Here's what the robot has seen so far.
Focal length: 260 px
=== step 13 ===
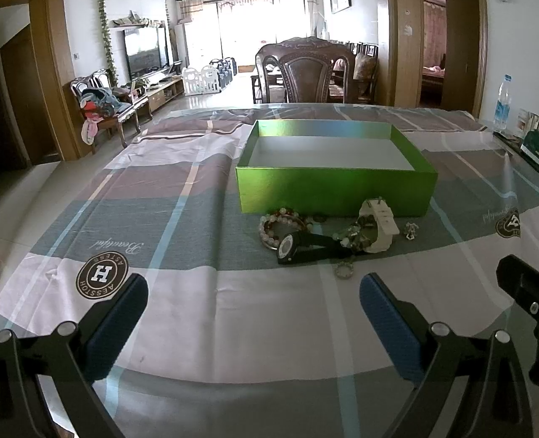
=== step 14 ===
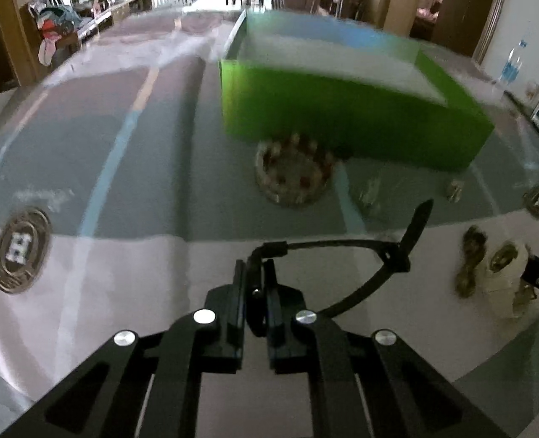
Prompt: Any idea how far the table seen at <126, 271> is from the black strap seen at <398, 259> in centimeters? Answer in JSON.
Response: {"estimate_cm": 16.2}

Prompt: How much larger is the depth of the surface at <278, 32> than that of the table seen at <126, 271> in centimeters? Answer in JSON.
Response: {"estimate_cm": 14.2}

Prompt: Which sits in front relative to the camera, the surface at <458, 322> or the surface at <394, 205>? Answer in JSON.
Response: {"estimate": "surface at <458, 322>"}

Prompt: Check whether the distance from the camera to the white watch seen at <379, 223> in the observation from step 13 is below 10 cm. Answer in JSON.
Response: {"estimate": false}

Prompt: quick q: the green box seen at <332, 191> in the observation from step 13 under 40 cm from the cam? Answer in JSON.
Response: {"estimate": true}

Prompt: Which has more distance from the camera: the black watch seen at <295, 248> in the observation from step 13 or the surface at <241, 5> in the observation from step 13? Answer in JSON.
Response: {"estimate": "surface at <241, 5> in the observation from step 13"}

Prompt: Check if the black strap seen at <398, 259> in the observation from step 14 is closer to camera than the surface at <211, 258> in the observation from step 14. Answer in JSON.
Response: {"estimate": true}

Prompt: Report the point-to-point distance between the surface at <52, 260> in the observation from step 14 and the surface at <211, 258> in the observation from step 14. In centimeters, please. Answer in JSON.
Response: {"estimate_cm": 12.8}

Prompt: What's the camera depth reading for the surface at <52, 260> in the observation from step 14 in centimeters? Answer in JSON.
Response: {"estimate_cm": 14.4}

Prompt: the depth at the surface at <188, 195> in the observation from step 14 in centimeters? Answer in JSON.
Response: {"estimate_cm": 18.9}

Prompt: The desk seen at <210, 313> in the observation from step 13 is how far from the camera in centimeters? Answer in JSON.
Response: {"estimate_cm": 24.6}

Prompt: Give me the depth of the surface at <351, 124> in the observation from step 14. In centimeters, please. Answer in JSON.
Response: {"estimate_cm": 20.1}

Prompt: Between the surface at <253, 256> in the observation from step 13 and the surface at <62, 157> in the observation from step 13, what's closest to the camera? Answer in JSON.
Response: {"estimate": "surface at <253, 256> in the observation from step 13"}

